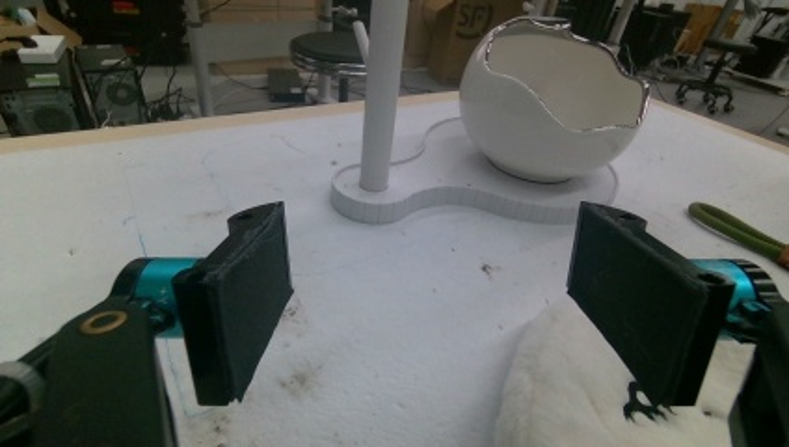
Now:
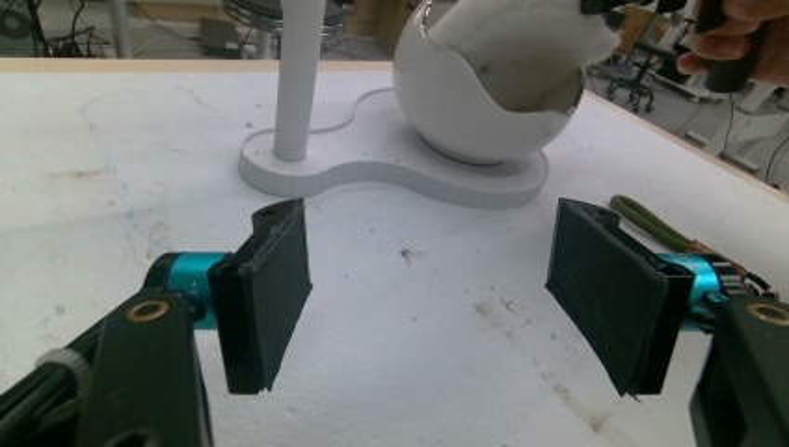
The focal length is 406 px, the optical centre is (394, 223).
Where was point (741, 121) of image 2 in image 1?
out of view
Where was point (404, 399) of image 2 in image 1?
[499, 398]
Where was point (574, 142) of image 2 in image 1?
[643, 153]
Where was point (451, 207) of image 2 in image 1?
[524, 224]
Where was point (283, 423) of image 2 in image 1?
[395, 416]
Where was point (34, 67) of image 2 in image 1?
[164, 131]
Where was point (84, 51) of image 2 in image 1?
[174, 109]
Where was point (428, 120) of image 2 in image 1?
[497, 144]
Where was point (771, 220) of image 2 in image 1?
out of view
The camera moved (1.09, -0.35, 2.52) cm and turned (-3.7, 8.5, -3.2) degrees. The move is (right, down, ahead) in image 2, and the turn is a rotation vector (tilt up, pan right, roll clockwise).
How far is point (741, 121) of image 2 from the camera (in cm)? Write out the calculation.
Match in image 1: out of view, so can't triangulate
Estimated depth ≈ 222.4 cm
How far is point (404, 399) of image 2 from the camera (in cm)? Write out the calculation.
Match in image 1: (499, 398)
Lens distortion: small
With the camera's turn undone = (499, 398) rotated by (3.7, -8.5, 3.2) degrees = (426, 367)
Parallax in y = 367 - 399 = -32 px
Pixels from centre = 367 - 223 = 144 px
Depth = (focal length · move down - pixels from centre · move ahead) / parallax = (406 · (-0.35) - 144 · 2.52) / (-32) = (-142.1 - 362.88) / (-32) = -504.98 / (-32) = 15.8 cm
